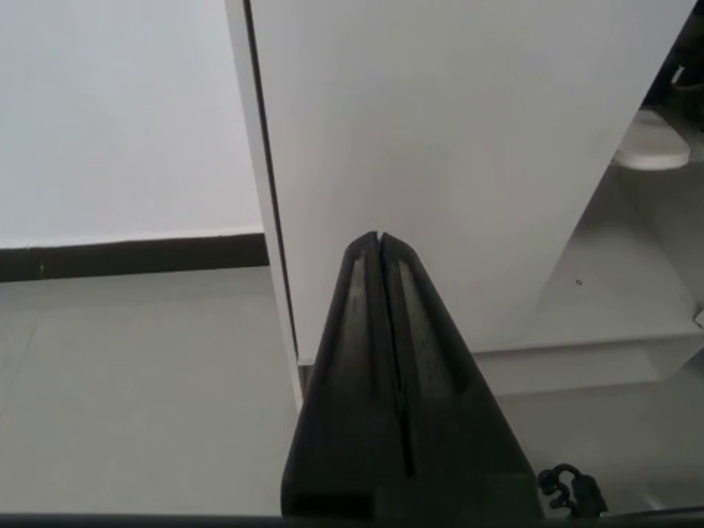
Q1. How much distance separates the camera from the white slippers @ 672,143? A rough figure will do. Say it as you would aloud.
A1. three hundred eighty-two millimetres

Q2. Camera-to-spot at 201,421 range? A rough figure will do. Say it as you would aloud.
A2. five hundred sixty-eight millimetres

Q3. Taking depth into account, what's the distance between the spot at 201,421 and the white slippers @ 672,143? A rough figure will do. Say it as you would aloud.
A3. five hundred fifty-four millimetres

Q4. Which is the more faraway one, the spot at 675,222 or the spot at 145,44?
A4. the spot at 675,222

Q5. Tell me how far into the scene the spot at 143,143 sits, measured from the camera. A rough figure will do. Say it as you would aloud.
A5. five hundred thirty-eight millimetres

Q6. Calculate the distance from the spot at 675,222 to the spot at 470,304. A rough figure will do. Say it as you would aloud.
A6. three hundred fifteen millimetres

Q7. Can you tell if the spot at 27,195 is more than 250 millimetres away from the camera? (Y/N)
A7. Y

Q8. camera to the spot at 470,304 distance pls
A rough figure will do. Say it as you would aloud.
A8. four hundred twenty-seven millimetres

